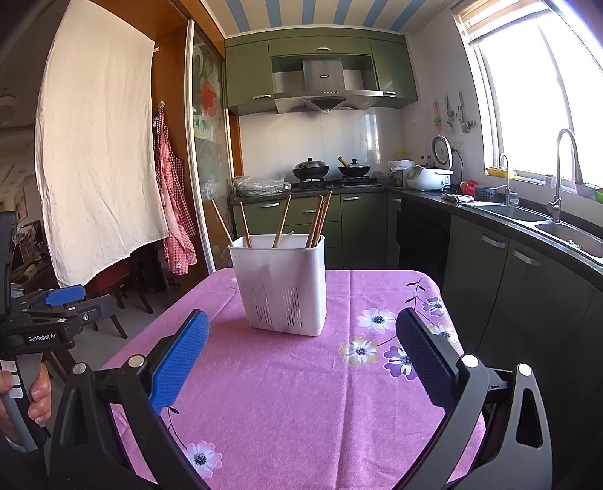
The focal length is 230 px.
Could you check which is nearer to the camera, the surface at (253,123) or the surface at (223,174)? The surface at (223,174) sits closer.
Quick one: the surface at (136,342) or the surface at (377,255), which is farther out from the camera? Probably the surface at (377,255).
How far apart are the surface at (136,342) and the surface at (278,281) in real space, point to point? It's about 0.32 meters.
As seen in the photo, which lies farther from the camera: the surface at (318,240) or the surface at (373,234)? That's the surface at (373,234).
Give me the range from the camera to the surface at (278,281). Roughly 0.34 meters from the viewpoint.
How distant is the surface at (223,174) from the surface at (253,123)? Roughly 0.78 meters in a straight line.
